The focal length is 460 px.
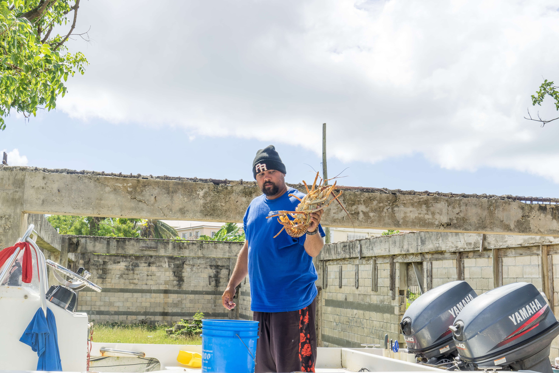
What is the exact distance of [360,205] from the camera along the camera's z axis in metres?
4.71

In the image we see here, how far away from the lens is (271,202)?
263 cm

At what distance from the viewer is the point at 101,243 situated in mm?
13969

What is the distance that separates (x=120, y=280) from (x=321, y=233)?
46.4 feet

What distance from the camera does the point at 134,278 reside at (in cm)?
1545

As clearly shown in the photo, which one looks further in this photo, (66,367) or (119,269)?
(119,269)

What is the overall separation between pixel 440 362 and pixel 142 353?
2442 millimetres

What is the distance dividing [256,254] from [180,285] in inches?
545

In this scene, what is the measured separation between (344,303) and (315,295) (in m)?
7.67

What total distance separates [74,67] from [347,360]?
570 cm

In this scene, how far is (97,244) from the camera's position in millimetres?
13922

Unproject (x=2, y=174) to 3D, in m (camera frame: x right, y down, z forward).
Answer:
(-2.52, -0.11, 4.18)

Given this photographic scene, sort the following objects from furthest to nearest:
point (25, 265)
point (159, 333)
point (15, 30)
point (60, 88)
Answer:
point (159, 333)
point (60, 88)
point (15, 30)
point (25, 265)

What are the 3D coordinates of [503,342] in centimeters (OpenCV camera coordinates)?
(152, 106, 313)

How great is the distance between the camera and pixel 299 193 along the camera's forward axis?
2.61 metres

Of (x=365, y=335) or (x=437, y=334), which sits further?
(x=365, y=335)

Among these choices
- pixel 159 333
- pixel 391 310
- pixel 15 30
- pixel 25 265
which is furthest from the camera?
pixel 159 333

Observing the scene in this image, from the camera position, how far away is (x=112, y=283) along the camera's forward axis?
50.1ft

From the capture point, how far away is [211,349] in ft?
6.15

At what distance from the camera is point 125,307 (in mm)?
15297

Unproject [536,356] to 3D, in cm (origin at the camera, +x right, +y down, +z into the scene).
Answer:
(179, 119, 321)

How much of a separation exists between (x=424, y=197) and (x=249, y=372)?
3422 mm

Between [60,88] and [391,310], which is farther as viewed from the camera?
[391,310]
